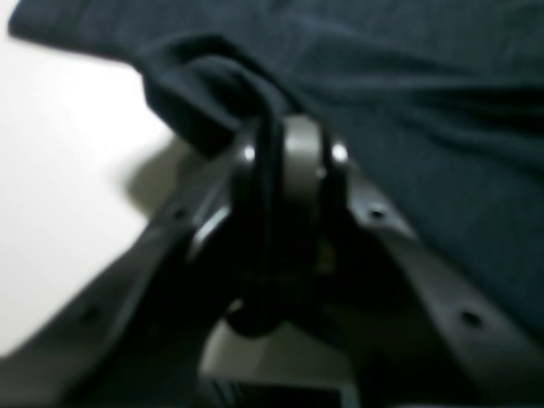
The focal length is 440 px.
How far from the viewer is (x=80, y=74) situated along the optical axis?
0.15 m

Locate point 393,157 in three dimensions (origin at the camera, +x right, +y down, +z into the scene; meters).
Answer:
(0.046, -0.018, 0.164)

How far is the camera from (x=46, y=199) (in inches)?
5.09

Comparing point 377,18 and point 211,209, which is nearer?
point 211,209

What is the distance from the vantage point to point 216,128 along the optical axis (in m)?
0.12

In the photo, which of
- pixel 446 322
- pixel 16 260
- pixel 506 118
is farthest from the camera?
pixel 506 118

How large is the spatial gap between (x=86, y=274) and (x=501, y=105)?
0.576 ft

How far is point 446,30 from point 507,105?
0.05m

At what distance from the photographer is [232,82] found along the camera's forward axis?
124mm

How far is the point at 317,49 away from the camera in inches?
6.96

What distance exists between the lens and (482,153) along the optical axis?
0.17 m

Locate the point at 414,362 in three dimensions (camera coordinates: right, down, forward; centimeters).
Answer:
(2.1, 2.4, 6.6)

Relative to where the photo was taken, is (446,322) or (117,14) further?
(117,14)

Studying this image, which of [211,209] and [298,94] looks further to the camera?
[298,94]

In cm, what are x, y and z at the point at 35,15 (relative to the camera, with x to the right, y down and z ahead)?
(-8.5, -6.8, 15.3)

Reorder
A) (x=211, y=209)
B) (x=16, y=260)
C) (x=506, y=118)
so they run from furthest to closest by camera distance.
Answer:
(x=506, y=118) → (x=16, y=260) → (x=211, y=209)

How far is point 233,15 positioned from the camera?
6.88 inches

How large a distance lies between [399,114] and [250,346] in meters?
0.11

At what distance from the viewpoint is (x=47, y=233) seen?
126 mm

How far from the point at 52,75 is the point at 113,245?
0.216ft

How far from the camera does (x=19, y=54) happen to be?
148 millimetres
